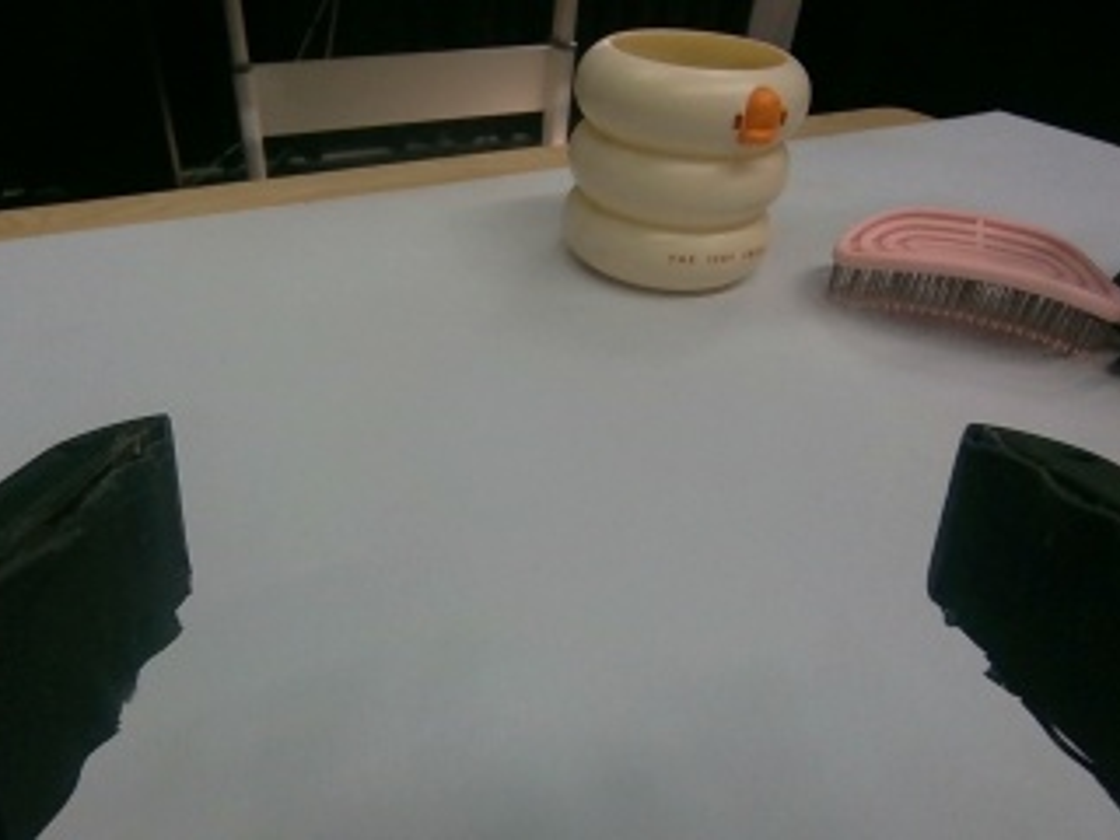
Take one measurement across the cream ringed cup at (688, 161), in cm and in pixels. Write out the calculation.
Actual size ~ 9.7 cm
Edge pixels: (568, 148), (784, 173)
Size in the image = sqrt((784 - 568)**2 + (173 - 148)**2) = 217 px
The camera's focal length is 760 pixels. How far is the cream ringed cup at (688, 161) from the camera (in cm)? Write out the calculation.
Depth = focal length * actual size / size in the image = 760 * 9.7 / 217 = 34.0 cm
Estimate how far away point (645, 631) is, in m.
0.207
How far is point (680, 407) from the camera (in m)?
0.288
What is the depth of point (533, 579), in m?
0.220
